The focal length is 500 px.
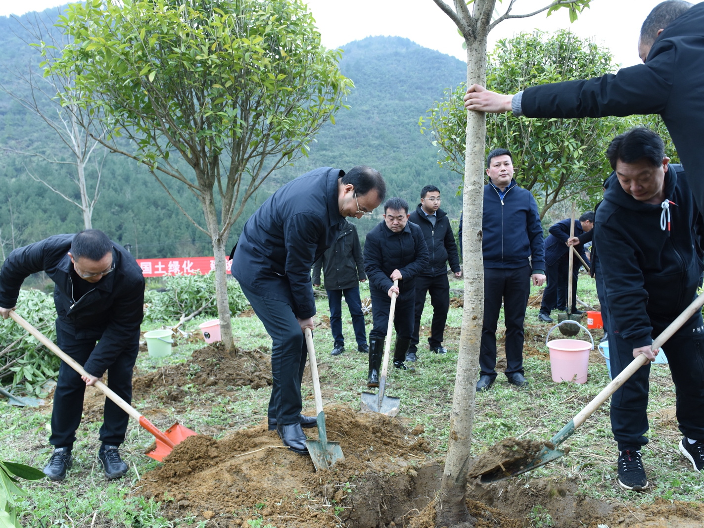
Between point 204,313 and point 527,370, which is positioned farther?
point 204,313

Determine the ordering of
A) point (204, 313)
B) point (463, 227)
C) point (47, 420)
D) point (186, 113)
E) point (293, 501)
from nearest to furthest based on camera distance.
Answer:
point (463, 227), point (293, 501), point (47, 420), point (186, 113), point (204, 313)

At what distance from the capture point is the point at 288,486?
2.68 metres

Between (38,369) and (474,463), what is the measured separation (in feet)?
15.5

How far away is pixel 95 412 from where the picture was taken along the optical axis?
4.12 metres

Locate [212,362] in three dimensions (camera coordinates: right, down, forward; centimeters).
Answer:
(-145, 103, 521)

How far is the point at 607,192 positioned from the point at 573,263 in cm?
598

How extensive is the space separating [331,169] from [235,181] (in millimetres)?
2549

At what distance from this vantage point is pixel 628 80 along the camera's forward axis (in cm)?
167

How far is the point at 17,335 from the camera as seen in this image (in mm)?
5172

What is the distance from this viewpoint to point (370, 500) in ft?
8.32

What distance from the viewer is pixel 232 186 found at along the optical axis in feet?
17.3

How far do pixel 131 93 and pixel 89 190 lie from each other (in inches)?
980

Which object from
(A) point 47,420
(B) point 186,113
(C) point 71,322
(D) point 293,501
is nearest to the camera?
(D) point 293,501

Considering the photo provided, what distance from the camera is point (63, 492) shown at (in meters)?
2.83

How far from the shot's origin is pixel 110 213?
25.3 metres

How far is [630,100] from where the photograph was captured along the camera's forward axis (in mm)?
1683

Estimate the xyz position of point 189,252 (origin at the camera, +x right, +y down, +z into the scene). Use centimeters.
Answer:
(-580, -42, 1791)

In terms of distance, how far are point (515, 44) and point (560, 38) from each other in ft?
1.90

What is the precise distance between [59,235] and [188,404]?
77.0 inches

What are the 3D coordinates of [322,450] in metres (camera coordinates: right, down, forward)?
(-0.17, 1.07, 2.87)

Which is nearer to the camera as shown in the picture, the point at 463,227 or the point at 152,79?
the point at 463,227

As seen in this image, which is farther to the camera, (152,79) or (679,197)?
(152,79)
